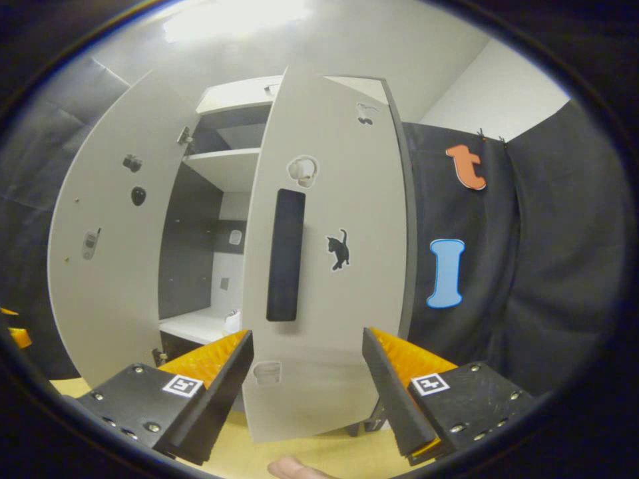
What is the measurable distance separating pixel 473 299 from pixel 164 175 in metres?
1.14

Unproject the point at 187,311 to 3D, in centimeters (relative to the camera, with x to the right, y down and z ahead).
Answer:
(-36.9, 23.0, 48.2)

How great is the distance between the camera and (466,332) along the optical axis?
0.69 m

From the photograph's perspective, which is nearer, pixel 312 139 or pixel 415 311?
pixel 312 139

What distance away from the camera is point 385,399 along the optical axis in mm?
77

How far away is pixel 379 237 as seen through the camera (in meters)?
0.30

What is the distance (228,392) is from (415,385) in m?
0.09

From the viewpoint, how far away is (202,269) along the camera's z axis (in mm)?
571

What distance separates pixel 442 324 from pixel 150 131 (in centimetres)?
114.9

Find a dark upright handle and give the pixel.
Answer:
(285, 254)

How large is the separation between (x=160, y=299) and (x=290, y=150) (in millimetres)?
449

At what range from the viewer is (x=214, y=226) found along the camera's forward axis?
63.7 cm

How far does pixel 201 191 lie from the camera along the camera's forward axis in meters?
0.53

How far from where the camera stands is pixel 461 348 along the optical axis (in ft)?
2.23

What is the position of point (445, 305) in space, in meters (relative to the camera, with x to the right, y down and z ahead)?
(0.516, 0.295, 0.717)

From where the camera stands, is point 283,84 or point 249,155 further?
point 249,155

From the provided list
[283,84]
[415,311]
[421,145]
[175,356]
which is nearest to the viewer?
[283,84]

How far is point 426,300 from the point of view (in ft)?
2.40
